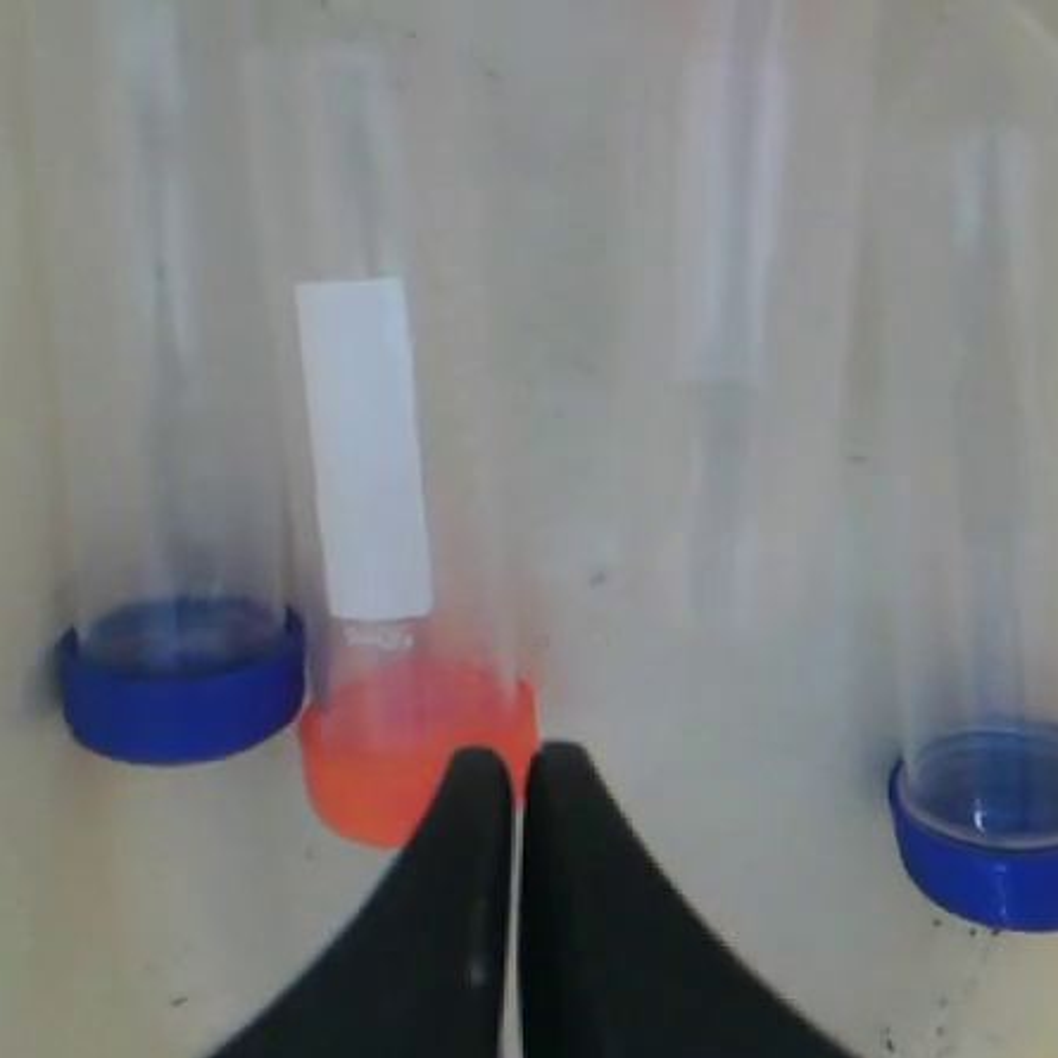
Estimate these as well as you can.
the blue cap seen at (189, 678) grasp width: 3.4 centimetres
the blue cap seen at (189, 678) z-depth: 16.2 centimetres
